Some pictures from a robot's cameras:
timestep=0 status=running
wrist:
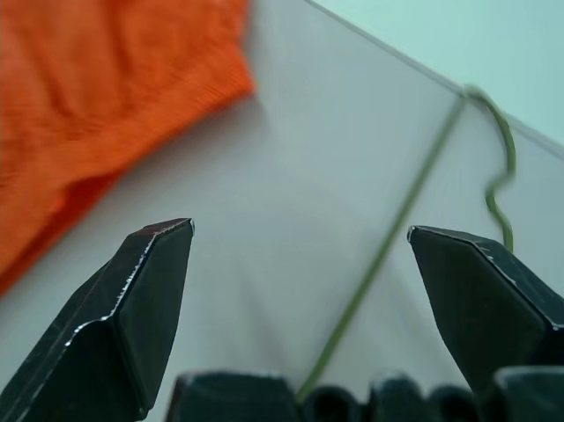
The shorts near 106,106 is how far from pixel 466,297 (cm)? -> That's roughly 17.2 cm.
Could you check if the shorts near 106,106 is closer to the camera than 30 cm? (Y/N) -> Y
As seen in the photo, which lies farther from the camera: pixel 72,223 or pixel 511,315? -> That's pixel 72,223.
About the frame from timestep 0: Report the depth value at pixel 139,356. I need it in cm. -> Around 6.3 cm.
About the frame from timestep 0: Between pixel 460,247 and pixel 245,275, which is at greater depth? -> Pixel 245,275.
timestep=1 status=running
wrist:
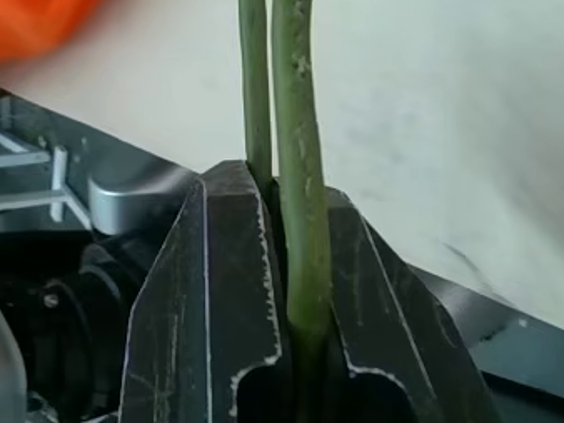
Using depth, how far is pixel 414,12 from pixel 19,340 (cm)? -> approx 27.9 cm
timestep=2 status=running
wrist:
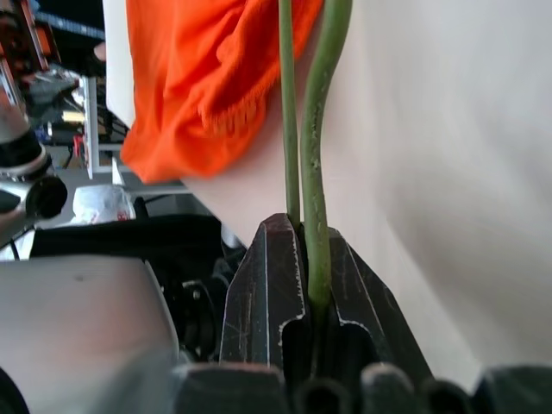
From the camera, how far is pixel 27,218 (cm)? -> Somewhere near 42.2 cm.
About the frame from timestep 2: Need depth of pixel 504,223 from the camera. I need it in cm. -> It's about 9.1 cm away.
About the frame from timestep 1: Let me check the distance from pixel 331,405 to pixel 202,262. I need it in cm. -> About 1.8 cm apart.
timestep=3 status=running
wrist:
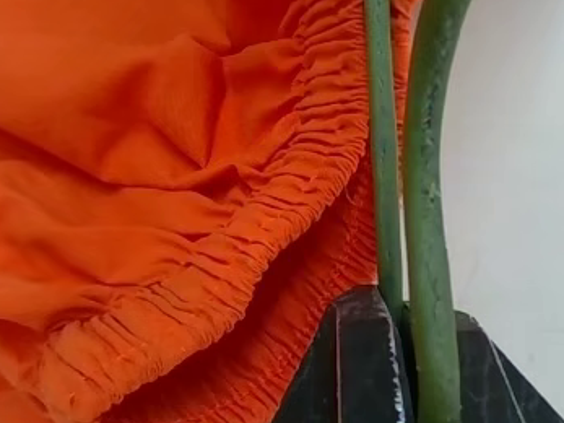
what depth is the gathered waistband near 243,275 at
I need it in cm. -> Approximately 9.7 cm.
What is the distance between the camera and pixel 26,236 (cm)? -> Around 11.6 cm.
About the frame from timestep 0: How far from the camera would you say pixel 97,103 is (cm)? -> I'd estimate 17.0 cm.
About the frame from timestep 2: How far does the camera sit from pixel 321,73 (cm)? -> Depth: 6.5 cm.
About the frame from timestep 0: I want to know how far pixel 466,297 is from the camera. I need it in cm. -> Roughly 7.5 cm.
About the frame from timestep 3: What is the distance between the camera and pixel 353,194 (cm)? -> That's 10.2 cm.
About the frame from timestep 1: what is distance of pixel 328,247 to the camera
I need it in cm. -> That's 6.8 cm.
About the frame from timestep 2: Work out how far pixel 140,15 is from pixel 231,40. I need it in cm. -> They're about 21.9 cm apart.
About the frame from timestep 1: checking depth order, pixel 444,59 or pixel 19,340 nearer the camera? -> Pixel 444,59 is nearer.
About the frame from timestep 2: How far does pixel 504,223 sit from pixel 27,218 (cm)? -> 49.7 cm or so.
